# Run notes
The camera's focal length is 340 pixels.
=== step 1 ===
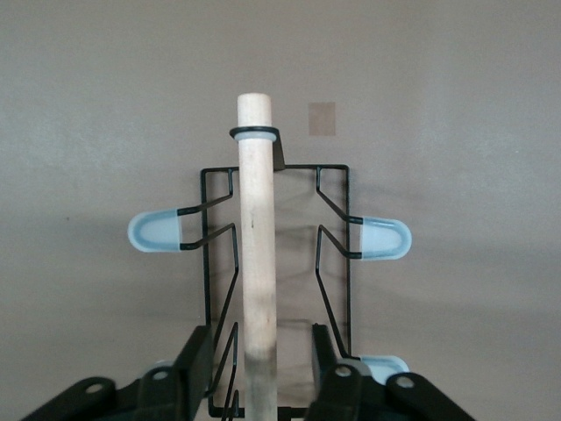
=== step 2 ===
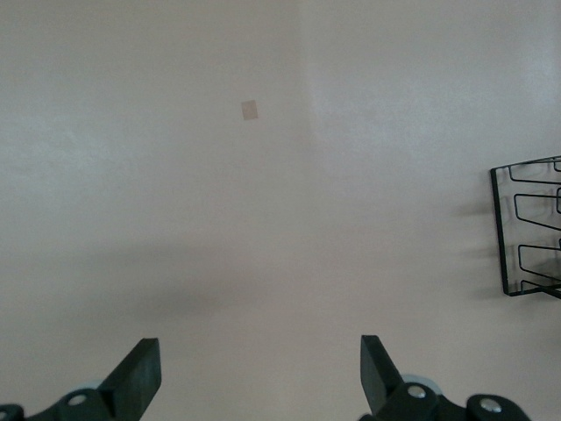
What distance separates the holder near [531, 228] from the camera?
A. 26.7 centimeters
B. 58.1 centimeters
B
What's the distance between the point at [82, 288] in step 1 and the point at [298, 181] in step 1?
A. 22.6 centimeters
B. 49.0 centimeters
A
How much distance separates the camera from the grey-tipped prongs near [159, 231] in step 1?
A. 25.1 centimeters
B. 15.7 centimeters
B
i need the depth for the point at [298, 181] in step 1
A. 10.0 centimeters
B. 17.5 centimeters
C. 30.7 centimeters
C
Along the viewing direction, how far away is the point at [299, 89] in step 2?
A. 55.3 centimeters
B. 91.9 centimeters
A
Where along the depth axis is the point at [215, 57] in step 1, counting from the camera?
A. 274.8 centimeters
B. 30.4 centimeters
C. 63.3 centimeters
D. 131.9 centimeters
B
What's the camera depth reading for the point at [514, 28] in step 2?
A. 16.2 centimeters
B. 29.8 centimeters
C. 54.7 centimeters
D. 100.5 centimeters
C
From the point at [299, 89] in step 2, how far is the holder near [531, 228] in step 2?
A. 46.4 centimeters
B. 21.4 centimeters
A
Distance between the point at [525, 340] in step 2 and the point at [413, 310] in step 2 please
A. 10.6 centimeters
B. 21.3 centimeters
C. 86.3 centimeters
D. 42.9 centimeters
B
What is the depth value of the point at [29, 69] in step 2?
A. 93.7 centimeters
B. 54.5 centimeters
B
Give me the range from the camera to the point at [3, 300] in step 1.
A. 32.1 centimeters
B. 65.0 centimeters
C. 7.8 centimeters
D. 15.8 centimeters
A
